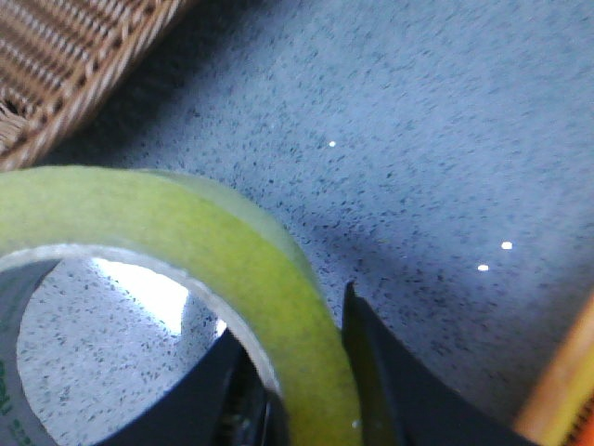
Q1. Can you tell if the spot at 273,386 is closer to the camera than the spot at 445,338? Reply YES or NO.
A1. YES.

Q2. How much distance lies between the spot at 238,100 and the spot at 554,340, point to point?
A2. It comes to 21.2 centimeters.

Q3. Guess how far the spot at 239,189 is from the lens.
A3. Roughly 25.7 centimeters.

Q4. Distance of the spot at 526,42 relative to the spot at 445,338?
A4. Just about 17.5 centimeters.

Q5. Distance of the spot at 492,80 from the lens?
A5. Estimated at 26.3 centimeters.

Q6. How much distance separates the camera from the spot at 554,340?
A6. Close to 23.3 centimeters.

